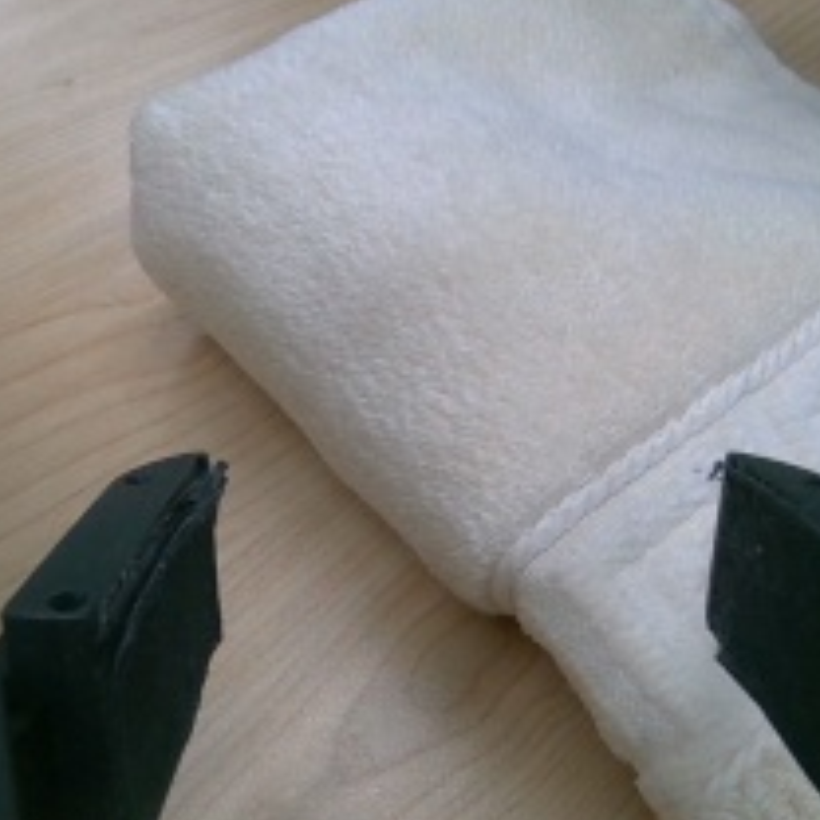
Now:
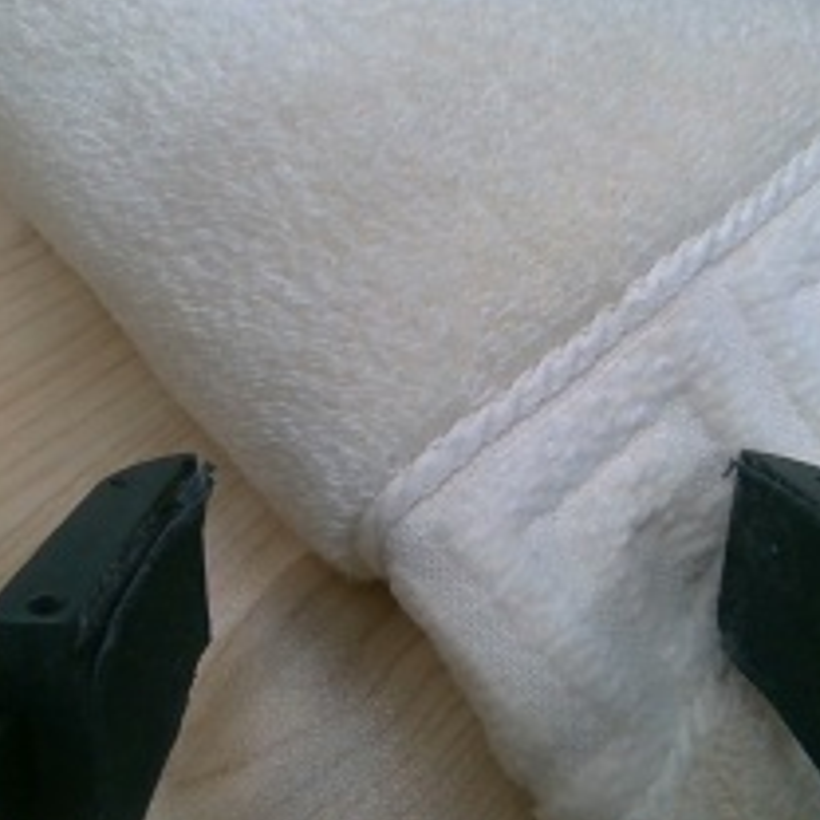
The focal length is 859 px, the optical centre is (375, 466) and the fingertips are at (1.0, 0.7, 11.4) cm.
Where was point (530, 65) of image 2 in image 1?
[615, 253]
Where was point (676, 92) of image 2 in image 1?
[719, 275]
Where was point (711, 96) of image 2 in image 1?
[744, 279]
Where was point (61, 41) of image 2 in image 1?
[273, 223]
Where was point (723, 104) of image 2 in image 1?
[752, 285]
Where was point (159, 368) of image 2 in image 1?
[333, 458]
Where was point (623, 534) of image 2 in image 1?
[694, 579]
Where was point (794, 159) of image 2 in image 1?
[804, 324]
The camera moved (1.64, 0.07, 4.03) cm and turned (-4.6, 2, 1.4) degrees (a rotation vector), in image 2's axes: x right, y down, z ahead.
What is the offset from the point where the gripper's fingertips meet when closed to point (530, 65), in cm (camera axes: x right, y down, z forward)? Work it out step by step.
Same point in image 1: (615, 253)
Lens distortion: small
Corrected for the turn = (615, 253) rotated by (4.6, -2, -1.4) degrees = (582, 175)
Parallax in y = 175 - 65 = 110 px
Pixels from centre = 175 - 466 = -291 px
Depth = (focal length * move down - pixels from centre * move ahead) / parallax = (859 * 0.07 - (-291) * 4.03) / 110 = (60.13 - (-1172.73)) / 110 = 1232.86 / 110 = 11.2 cm
Right of the camera = (x - centre x) * depth / focal length = (530 - 375) * 11.2 / 859 = 2.0 cm
Down from the camera = (y - centre y) * depth / focal length = (65 - 466) * 11.2 / 859 = -5.2 cm
Offset = (right, down, depth) - fingertips = (2.0, -5.2, 11.2) - (1.0, 0.7, 11.4) = (1.0, -5.9, -0.2) cm
Would the fingertips close on that exact spot? no
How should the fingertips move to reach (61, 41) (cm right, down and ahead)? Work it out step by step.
Same point in image 1: (273, 223)
Lens distortion: small
Corrected for the turn = (273, 223) rotated by (4.6, -2, -1.4) degrees = (232, 148)
Parallax in x = 232 - 61 = 171 px
Pixels from centre = 232 - 375 = -143 px
Depth = (focal length * move right - pixels from centre * move ahead) / parallax = (859 * 1.64 - (-143) * 4.03) / 171 = (1408.76 - (-576.29)) / 171 = 1985.05 / 171 = 11.6 cm
Right of the camera = (x - centre x) * depth / focal length = (61 - 375) * 11.6 / 859 = -4.2 cm
Down from the camera = (y - centre y) * depth / focal length = (41 - 466) * 11.6 / 859 = -5.7 cm
Offset = (right, down, depth) - fingertips = (-4.2, -5.7, 11.6) - (1.0, 0.7, 11.4) = (-5.2, -6.4, 0.2) cm
Would the fingertips close on that exact spot? no
